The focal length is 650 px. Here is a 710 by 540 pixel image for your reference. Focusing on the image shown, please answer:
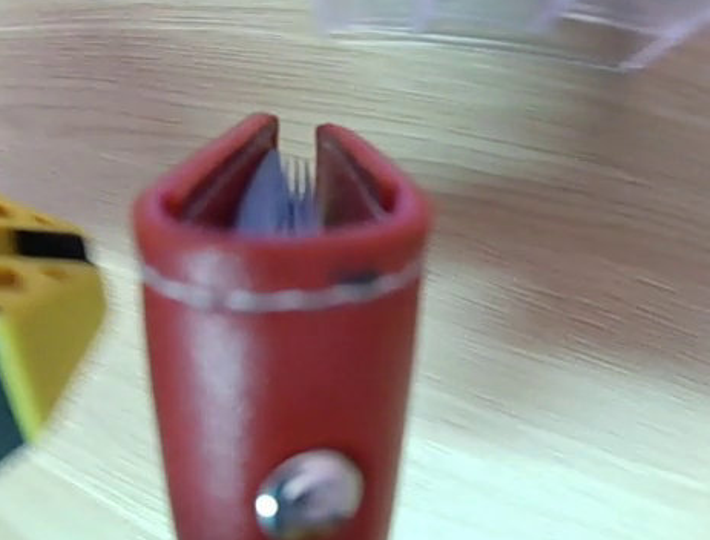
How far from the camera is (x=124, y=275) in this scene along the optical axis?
8.48 inches

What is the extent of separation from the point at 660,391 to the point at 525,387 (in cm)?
3.8

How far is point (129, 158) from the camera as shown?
0.213 meters

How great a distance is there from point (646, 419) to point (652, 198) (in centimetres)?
5.7

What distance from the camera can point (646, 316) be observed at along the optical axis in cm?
15.5

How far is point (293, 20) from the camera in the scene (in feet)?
0.620

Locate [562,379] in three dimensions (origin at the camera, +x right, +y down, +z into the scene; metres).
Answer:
(0.056, 0.029, 0.164)

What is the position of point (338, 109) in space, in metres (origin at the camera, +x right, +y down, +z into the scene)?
(-0.004, -0.046, 0.185)

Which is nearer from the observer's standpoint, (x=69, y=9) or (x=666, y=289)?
(x=666, y=289)

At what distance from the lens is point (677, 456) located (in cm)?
15.1

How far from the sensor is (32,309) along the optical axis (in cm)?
11.8

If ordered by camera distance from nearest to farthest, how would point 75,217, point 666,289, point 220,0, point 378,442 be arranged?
point 378,442
point 666,289
point 220,0
point 75,217

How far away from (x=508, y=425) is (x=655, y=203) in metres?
0.071

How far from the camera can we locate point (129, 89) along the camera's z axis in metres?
0.213

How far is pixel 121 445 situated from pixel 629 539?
6.87 inches

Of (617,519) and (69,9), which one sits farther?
(69,9)

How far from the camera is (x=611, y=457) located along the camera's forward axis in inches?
6.24

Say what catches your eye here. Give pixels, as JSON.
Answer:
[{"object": "clear rack", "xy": [502, 3]}]
